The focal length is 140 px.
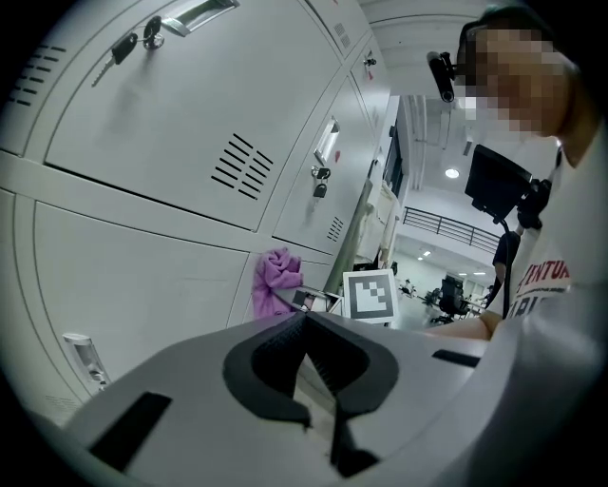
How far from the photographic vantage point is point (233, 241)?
0.587 feet

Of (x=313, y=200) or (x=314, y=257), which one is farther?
(x=314, y=257)

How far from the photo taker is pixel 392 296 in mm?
153

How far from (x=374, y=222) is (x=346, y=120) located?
1.03 meters

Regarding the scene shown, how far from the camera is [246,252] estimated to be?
20.1cm

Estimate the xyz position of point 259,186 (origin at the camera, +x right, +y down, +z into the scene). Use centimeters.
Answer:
(-6.0, -7.6, 18.3)

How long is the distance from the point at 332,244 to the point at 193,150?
369mm

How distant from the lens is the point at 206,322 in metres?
0.18

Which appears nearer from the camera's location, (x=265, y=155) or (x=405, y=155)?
(x=265, y=155)

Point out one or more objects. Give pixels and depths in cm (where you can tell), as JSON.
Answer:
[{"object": "lockers", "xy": [161, 143]}, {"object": "cloth", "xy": [276, 280], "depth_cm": 20.4}]

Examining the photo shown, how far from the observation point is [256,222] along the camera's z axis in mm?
198

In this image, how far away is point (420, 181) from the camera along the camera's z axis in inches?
177.86

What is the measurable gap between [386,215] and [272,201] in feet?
4.08

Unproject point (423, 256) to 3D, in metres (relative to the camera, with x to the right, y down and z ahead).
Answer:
(5.140, 0.580, 5.168)

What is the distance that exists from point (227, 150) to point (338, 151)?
0.25m

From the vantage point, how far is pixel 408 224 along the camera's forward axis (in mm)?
5061

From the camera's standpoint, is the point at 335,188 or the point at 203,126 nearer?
the point at 203,126

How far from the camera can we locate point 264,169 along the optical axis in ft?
0.59
